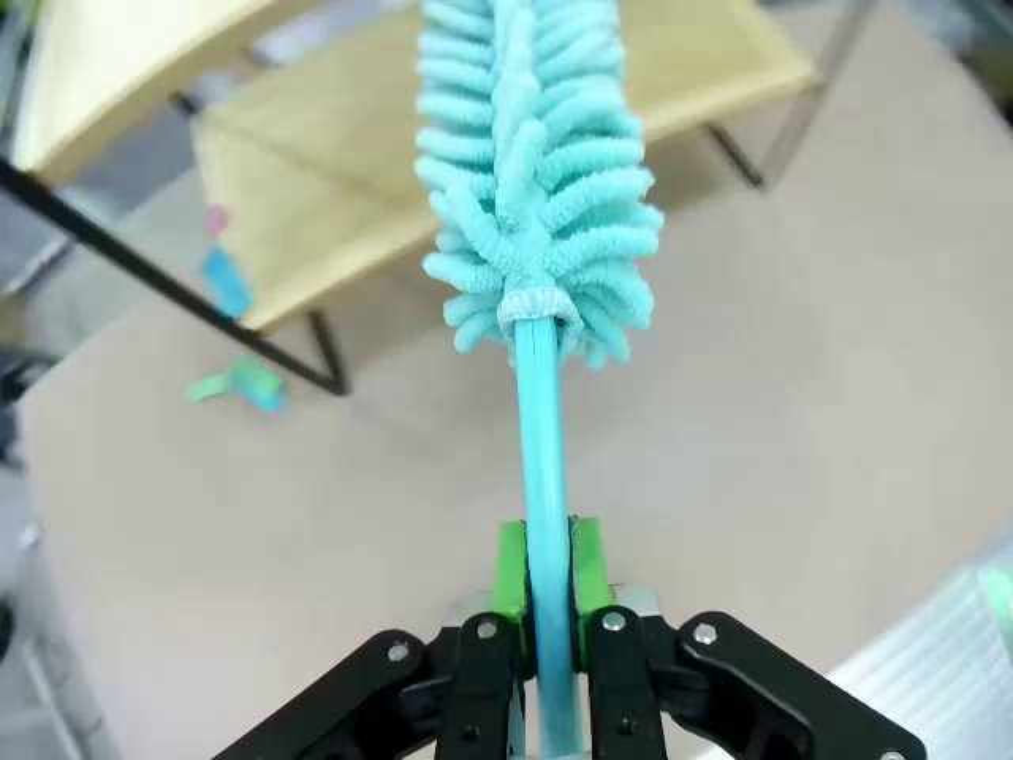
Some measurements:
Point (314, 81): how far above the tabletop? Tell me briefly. It's 15.9 centimeters up.
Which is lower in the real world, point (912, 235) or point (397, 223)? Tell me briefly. Point (912, 235) is lower.
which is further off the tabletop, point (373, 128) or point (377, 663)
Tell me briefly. Point (377, 663) is higher.
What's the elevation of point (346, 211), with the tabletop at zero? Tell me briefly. It's 16.0 centimeters up.
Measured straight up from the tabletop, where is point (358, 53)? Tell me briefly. Its height is 15.9 centimeters.
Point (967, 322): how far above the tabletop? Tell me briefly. It's 0.0 centimeters up.
